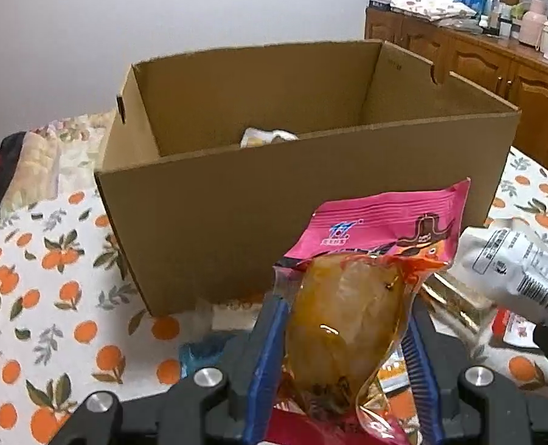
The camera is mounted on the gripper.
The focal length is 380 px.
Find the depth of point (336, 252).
Approximately 12 cm.
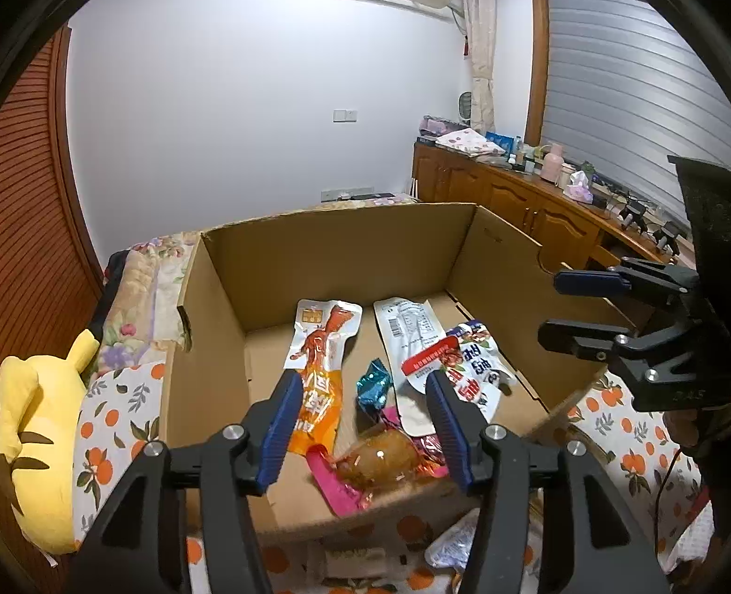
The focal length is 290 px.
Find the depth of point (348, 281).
Approximately 31 cm.
